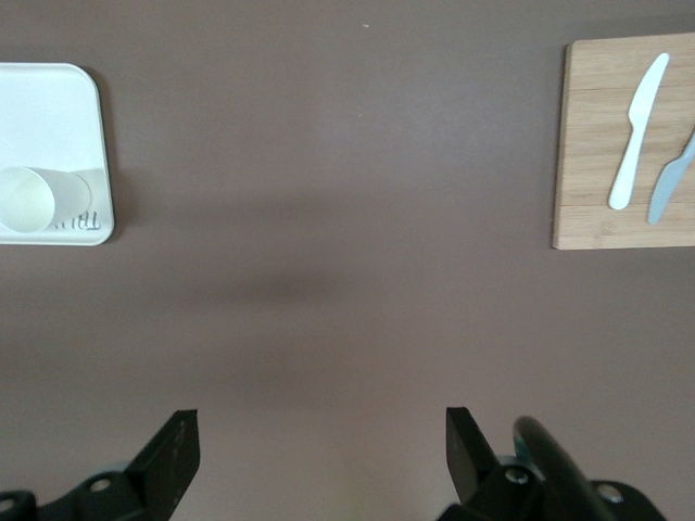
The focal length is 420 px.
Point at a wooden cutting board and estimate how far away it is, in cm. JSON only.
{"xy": [604, 70], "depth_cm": 47.1}
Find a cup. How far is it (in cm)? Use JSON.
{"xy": [39, 198], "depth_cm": 51.9}
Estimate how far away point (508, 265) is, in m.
0.541
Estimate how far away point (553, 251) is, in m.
0.534
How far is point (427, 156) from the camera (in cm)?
51.3
